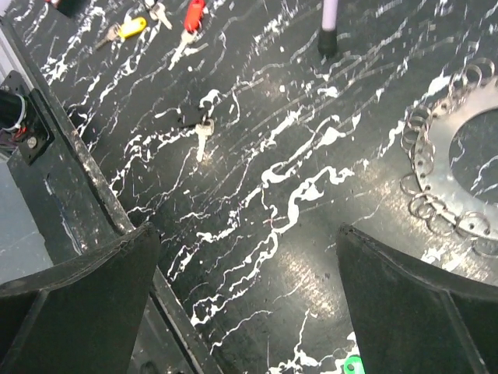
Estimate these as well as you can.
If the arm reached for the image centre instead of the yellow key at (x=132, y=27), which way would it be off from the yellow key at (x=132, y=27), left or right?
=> Right.
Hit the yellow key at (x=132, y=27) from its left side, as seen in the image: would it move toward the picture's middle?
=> Yes.
